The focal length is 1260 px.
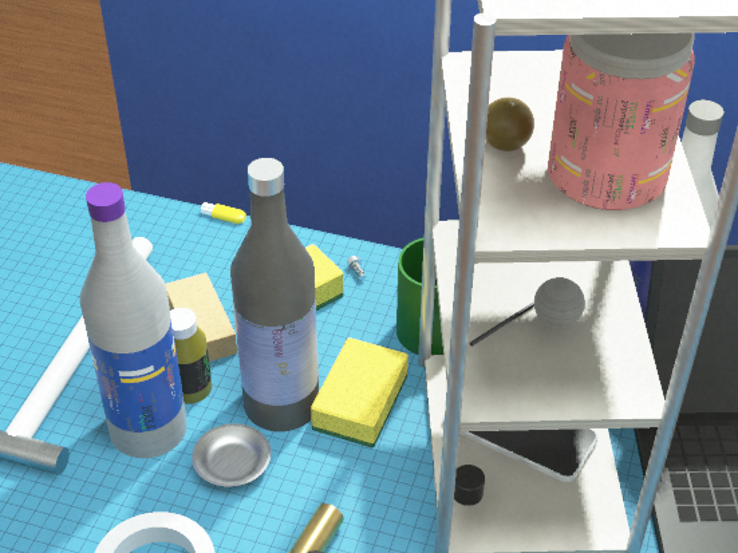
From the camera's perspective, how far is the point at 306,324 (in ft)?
3.763

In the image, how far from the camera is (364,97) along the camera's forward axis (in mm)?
1692

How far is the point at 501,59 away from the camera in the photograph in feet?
3.369

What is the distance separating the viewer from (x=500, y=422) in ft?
3.255

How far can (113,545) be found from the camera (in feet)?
3.637

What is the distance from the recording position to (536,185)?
2.995ft

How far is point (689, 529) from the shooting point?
1138 millimetres

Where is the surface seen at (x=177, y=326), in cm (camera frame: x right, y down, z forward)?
(-18.3, 4.7, 119.7)

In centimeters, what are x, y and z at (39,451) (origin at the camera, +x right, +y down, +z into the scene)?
(-31.1, 16.6, 118.1)

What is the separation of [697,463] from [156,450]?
0.517 meters

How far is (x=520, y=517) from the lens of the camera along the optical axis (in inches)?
45.17

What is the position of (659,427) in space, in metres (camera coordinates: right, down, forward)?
(0.232, 0.121, 1.000)

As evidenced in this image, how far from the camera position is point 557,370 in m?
1.031
